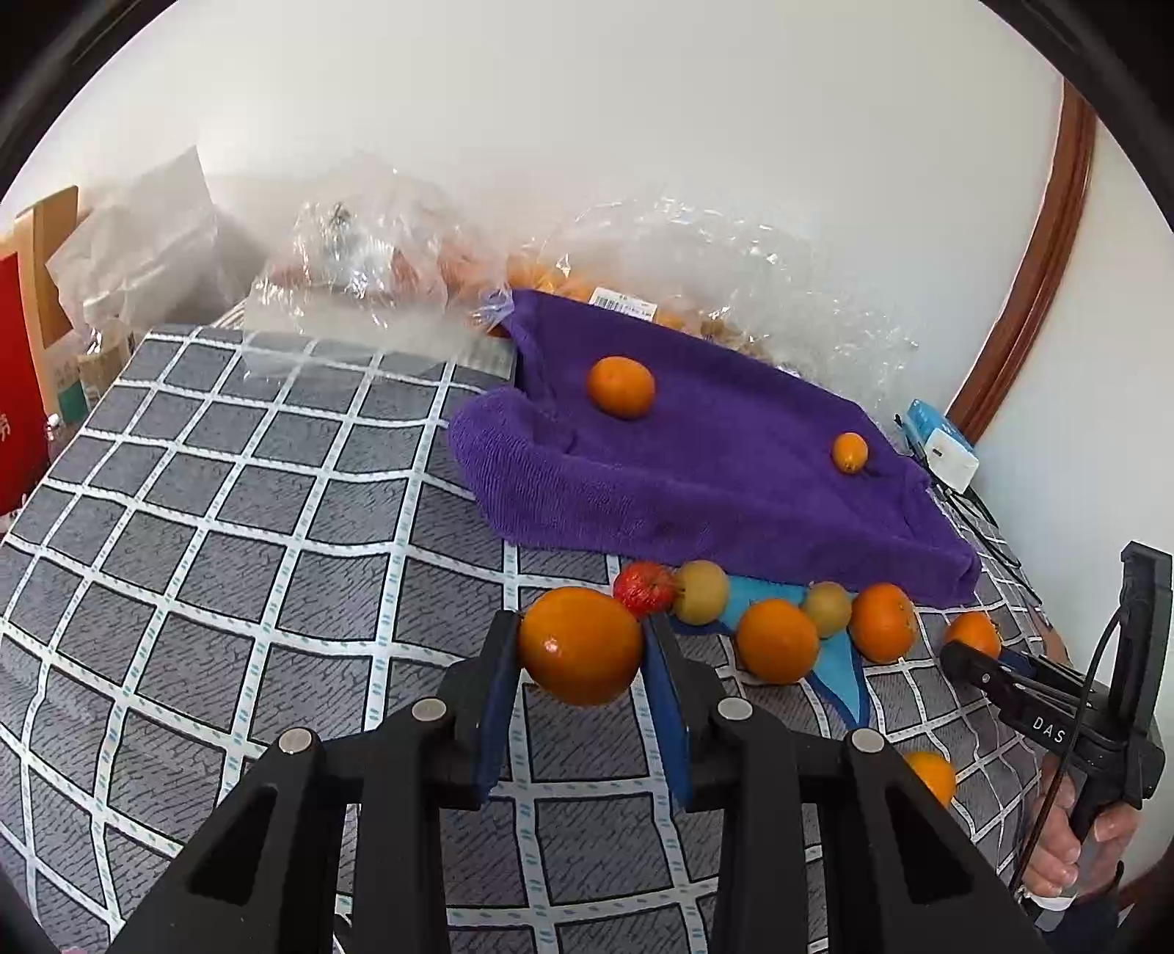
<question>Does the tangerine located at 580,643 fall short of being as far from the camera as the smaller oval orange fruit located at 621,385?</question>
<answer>Yes</answer>
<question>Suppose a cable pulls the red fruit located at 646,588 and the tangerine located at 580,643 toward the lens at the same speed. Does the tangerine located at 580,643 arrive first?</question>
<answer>Yes</answer>
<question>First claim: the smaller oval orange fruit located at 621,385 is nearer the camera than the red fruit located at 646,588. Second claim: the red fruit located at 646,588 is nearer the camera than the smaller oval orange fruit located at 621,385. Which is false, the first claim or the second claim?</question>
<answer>The first claim</answer>
